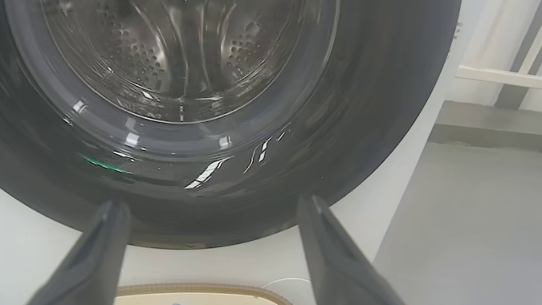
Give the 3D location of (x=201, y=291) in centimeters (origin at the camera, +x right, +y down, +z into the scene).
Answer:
(-9.1, 18.3, 50.2)

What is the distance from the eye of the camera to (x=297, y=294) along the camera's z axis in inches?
22.63

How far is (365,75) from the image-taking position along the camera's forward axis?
0.385 meters

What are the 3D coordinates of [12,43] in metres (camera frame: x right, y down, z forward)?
(-0.241, -0.103, 0.346)

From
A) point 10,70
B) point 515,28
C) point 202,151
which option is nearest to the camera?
point 10,70

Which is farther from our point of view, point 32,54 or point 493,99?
point 493,99

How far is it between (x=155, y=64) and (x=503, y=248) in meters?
0.917

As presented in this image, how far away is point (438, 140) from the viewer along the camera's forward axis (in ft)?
4.830

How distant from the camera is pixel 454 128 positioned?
1.463 meters

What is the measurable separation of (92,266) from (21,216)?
0.435m

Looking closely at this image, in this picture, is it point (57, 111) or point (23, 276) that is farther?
point (23, 276)

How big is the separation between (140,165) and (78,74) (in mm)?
115

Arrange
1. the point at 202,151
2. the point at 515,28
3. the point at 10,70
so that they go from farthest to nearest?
the point at 515,28
the point at 202,151
the point at 10,70

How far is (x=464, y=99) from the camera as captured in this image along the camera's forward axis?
1.700m

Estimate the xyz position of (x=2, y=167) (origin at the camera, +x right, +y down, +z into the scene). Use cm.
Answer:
(-26.4, 1.5, 36.0)

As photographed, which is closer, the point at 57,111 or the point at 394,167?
the point at 57,111

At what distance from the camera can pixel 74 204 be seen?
39.0 cm

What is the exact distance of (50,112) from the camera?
375 millimetres

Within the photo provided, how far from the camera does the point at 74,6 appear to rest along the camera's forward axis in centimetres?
36.3

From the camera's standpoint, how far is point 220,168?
1.381 ft

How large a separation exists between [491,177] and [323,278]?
1377mm

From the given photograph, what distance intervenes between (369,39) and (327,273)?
32.4 cm

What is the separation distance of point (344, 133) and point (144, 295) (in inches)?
12.46
